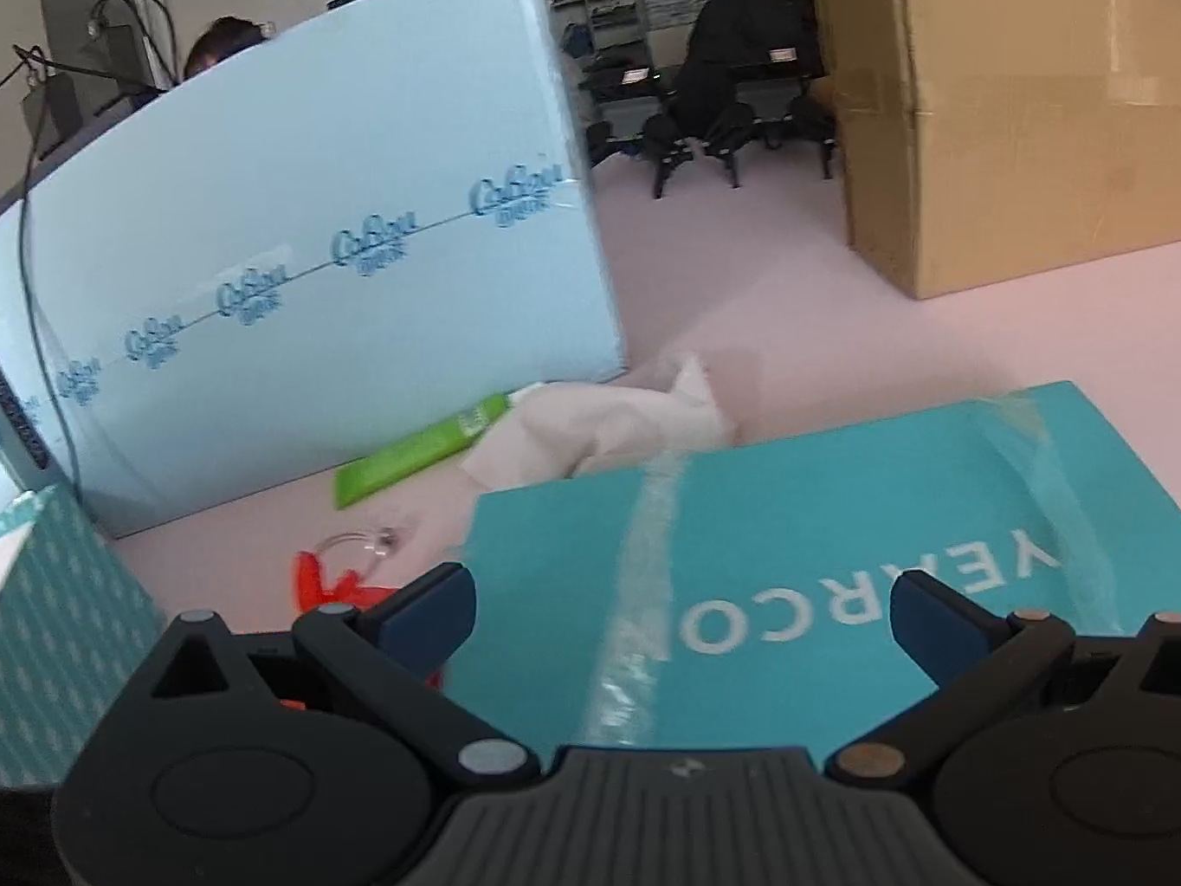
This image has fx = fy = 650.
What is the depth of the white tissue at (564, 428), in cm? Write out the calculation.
Actual size ≈ 13.8 cm
Edge pixels: (476, 446), (713, 399)
Apparent size = √((713 − 476)² + (446 − 399)²) = 242 px
Depth = focal length × actual size / apparent size = 650 × 13.8 / 242 = 37.1 cm
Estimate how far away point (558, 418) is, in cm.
35.2
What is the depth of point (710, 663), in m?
0.209
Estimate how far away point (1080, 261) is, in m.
0.447
